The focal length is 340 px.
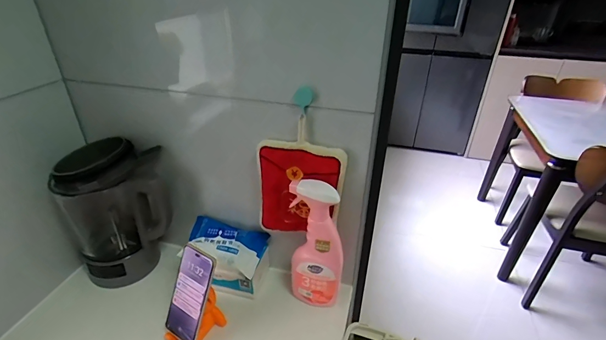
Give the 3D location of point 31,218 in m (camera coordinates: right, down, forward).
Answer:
(-0.559, 0.100, 0.694)

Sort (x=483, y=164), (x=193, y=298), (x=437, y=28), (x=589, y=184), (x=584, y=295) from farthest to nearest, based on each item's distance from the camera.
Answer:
(x=483, y=164), (x=437, y=28), (x=584, y=295), (x=589, y=184), (x=193, y=298)

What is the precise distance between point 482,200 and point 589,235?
843 mm

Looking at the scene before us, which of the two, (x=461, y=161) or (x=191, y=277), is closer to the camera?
(x=191, y=277)

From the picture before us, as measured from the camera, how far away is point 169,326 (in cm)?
59.6

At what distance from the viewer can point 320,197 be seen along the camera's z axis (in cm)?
53.7

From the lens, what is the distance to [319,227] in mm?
581

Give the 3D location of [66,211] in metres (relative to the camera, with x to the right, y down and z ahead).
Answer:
(-0.454, 0.079, 0.646)

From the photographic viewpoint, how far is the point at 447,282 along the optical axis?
5.704ft

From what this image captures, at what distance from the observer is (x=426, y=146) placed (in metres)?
2.683

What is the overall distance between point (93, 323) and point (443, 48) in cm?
245.2

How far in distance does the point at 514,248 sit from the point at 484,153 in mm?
998

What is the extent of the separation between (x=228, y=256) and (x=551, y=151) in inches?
53.49

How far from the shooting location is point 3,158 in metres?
0.660

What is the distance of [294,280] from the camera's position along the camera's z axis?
0.662 metres

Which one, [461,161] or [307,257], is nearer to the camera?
[307,257]

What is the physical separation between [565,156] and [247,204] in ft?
4.362

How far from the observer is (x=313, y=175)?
1.876 feet

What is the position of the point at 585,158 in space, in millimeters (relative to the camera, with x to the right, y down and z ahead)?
(1040, -41, 1239)

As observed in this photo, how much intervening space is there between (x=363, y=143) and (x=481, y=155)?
2.353 metres

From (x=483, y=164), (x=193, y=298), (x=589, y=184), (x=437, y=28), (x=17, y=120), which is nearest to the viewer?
(x=193, y=298)

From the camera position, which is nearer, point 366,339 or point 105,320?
point 105,320

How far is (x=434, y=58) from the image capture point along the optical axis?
2.388 m
